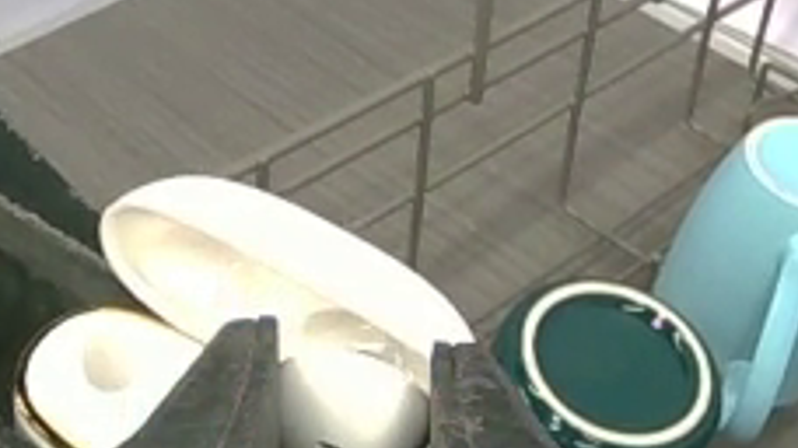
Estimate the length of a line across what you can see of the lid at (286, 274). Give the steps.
True size ≈ 4.6 cm
Edge pixels: (102, 238), (455, 308)
Size in pixels = √((455 − 102)² + (308 − 238)²) = 360 px
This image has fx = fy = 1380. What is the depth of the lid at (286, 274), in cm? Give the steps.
Distance from the camera = focal length × true size ÷ size in pixels = 1380 × 4.6 ÷ 360 = 17.6 cm
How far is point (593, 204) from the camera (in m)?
0.706
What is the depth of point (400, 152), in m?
0.733
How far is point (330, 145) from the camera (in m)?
0.733
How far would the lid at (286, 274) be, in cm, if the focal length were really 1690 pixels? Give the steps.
Distance from the camera = focal length × true size ÷ size in pixels = 1690 × 4.6 ÷ 360 = 21.6 cm
